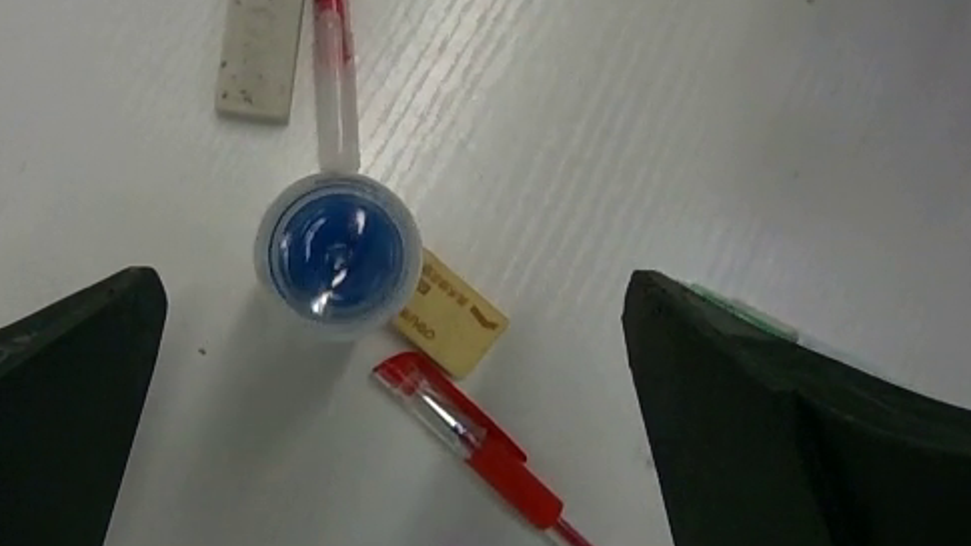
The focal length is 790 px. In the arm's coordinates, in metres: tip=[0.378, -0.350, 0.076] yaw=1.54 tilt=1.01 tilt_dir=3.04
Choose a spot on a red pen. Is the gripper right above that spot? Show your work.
Red pen: pixel (411, 377)
Going straight down, the gripper lands at: (386, 288)
Gap right in the image ≈ 0.011 m
Gap up in the image ≈ -0.024 m
Image right, in the arm's axes = (cos(yaw), sin(yaw)) = (cos(1.54), sin(1.54)) = (0.031, 1.000)
Image up, in the arm's axes = (-sin(yaw), cos(yaw)) = (-1.000, 0.031)
Move = gap right × image right + gap up × image up = 0.011 × (0.031, 1.000) + (-0.024) × (-1.000, 0.031) = (0.024, 0.010) m
Goal = tip + move = (0.378, -0.350) + (0.024, 0.010) = (0.402, -0.340) m
Distance to move = √(0.024² + 0.010²) = 0.026 m
Lined up (within 0.02 m)? 0.026 ≥ 0.02, so no
